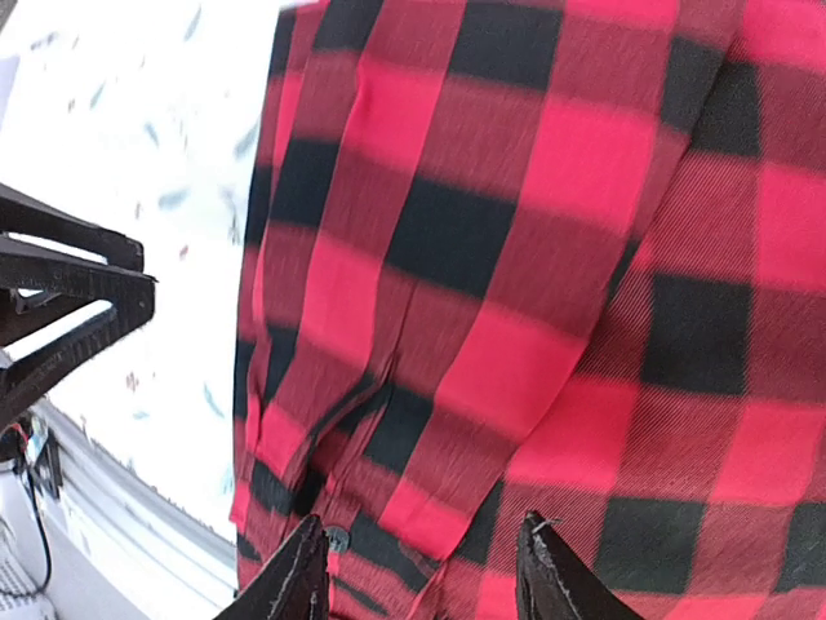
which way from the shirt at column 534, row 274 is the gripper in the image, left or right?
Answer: left
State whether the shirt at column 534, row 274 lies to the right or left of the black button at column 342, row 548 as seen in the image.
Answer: right
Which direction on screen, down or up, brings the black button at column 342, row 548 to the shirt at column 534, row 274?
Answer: up
